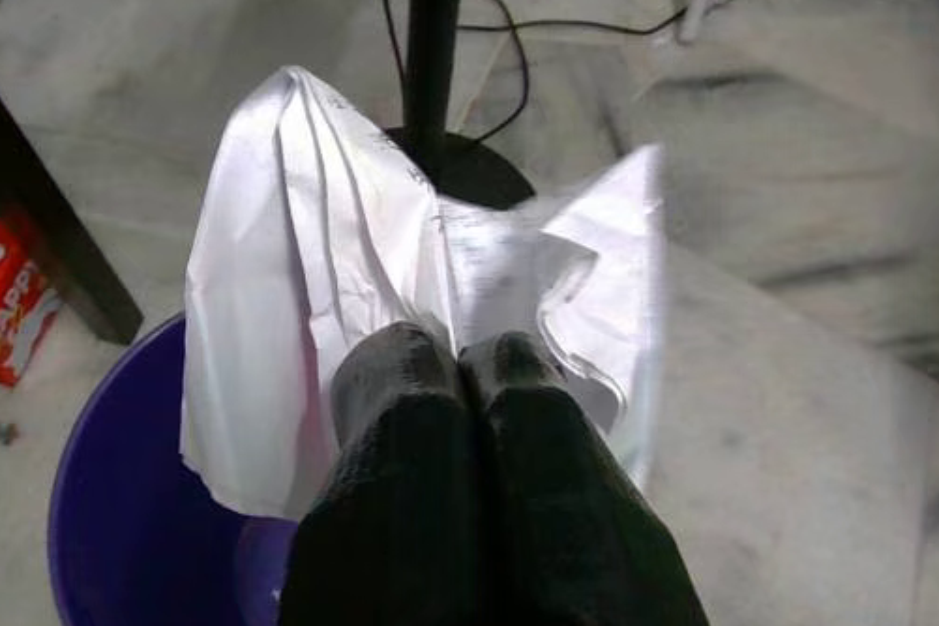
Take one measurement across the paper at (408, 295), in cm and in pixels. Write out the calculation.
Actual size ≈ 7.9 cm
Endpoints: (186, 290), (656, 302)
Size in the image = √((656 - 186)² + (302 - 290)²) = 470 px
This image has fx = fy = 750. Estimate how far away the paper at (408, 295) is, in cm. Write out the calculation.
Depth = focal length × actual size / size in the image = 750 × 7.9 / 470 = 12.6 cm
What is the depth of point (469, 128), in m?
0.89
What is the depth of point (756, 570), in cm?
70.5
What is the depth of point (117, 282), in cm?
71.8
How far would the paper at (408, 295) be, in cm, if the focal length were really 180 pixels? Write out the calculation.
Depth = focal length × actual size / size in the image = 180 × 7.9 / 470 = 3.0 cm
